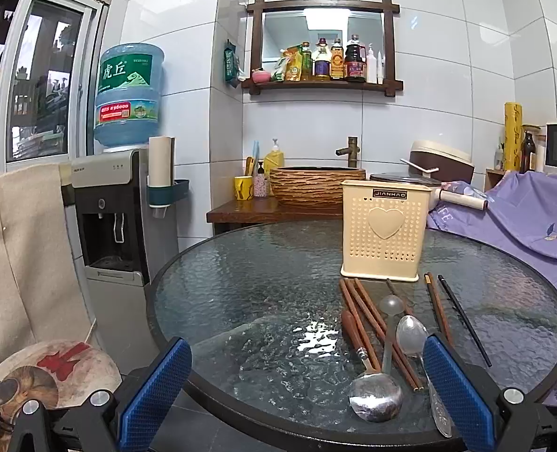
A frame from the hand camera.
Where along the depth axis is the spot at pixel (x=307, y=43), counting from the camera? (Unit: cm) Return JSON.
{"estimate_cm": 120.3}
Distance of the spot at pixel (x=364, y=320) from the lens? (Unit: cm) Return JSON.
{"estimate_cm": 33.6}
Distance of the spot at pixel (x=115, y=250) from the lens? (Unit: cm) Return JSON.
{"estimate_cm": 95.7}
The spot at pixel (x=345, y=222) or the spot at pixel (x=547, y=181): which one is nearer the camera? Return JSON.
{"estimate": "spot at pixel (x=345, y=222)"}
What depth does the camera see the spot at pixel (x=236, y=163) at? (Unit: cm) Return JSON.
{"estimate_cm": 136.9}
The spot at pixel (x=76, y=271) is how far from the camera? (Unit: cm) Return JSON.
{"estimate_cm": 93.7}
